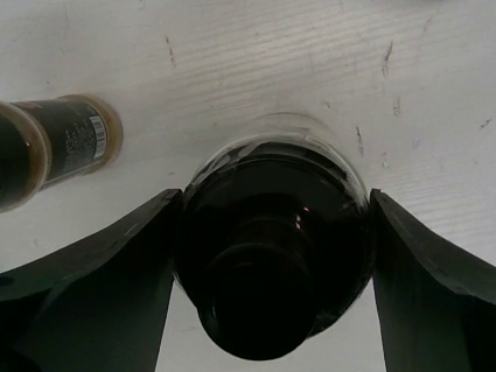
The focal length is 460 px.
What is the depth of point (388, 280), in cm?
11.9
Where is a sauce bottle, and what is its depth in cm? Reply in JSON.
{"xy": [276, 245], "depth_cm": 10.1}
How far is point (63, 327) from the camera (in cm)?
7.3
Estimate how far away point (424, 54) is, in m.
0.22
